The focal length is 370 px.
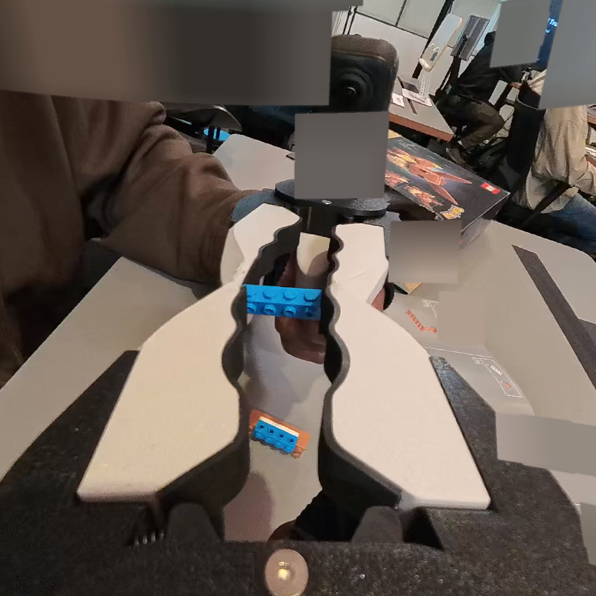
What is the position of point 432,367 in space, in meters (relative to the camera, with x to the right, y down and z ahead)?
(0.033, 0.017, 0.093)

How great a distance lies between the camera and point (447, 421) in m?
0.078

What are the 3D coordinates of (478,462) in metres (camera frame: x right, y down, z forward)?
(0.033, 0.031, 0.070)

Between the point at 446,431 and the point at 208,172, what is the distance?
35.9 centimetres

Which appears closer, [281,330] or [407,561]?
[407,561]

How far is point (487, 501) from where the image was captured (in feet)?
0.208

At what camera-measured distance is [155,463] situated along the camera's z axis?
0.065 meters

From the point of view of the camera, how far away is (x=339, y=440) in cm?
7.2

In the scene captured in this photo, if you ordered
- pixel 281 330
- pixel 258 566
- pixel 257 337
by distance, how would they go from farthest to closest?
pixel 257 337 → pixel 281 330 → pixel 258 566

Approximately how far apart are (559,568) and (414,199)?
513 mm

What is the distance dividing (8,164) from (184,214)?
0.134 metres

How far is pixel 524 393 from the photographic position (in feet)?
1.345

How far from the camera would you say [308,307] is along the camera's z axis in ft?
0.462

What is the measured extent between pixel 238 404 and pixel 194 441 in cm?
1.2

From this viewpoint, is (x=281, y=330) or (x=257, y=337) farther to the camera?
(x=257, y=337)

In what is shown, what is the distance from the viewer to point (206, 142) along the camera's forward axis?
62.2 centimetres

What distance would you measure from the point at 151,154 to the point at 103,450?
369mm

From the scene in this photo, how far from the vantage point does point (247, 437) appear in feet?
0.244

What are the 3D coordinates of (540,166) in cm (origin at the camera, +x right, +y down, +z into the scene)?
(119.0, -64.6, 191.4)

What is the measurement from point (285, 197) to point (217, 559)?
0.204 meters

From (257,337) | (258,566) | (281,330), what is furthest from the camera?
(257,337)

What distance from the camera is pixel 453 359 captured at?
401mm
